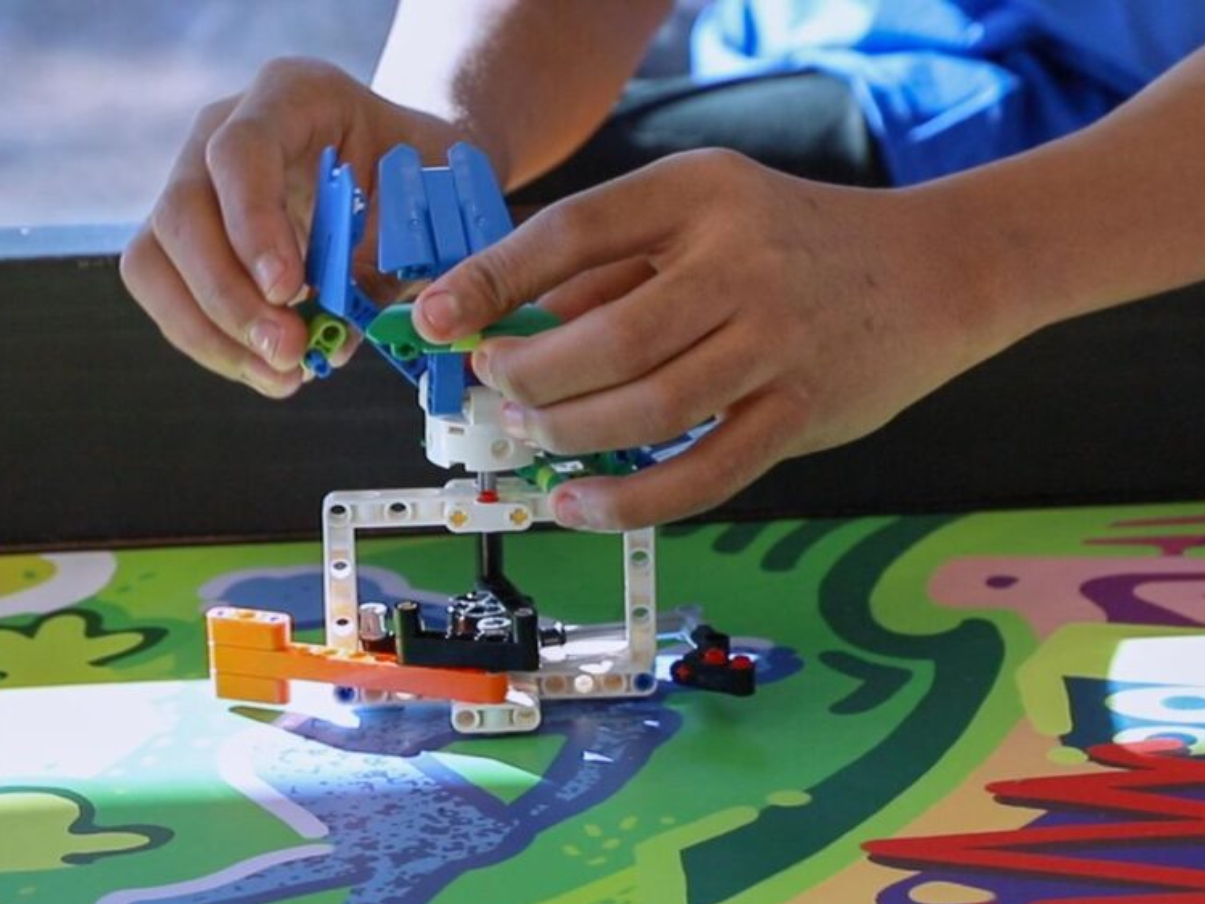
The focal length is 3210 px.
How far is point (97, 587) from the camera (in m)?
0.960
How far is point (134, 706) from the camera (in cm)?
87.4
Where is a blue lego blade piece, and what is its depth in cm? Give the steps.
Pixel: (335, 237)
Endpoints: (333, 148), (333, 314)
Span in pixels = 314 − 148 = 166 px
Physical span ≈ 4.1 cm
Depth = focal length × physical span / span in pixels = 3210 × 4.1 / 166 = 79.3 cm
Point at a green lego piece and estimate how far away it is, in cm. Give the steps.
Pixel: (415, 345)
Endpoints: (364, 335), (557, 324)
Span in pixels = √((557 − 364)² + (335 − 324)²) = 193 px
Physical span ≈ 4.8 cm
Depth = focal length × physical span / span in pixels = 3210 × 4.8 / 193 = 79.8 cm
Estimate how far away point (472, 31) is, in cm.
100.4
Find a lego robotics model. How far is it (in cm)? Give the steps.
Pixel: (480, 505)
Endpoints: (385, 158), (494, 732)
Span in pixels = √((494 − 385)² + (732 − 158)²) = 584 px
Physical span ≈ 15.6 cm
Depth = focal length × physical span / span in pixels = 3210 × 15.6 / 584 = 85.7 cm
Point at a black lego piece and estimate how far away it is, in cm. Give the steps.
Pixel: (470, 642)
Endpoints: (391, 636), (539, 645)
Span in pixels = √((539 − 391)² + (645 − 636)²) = 148 px
Physical span ≈ 3.9 cm
Depth = focal length × physical span / span in pixels = 3210 × 3.9 / 148 = 84.6 cm
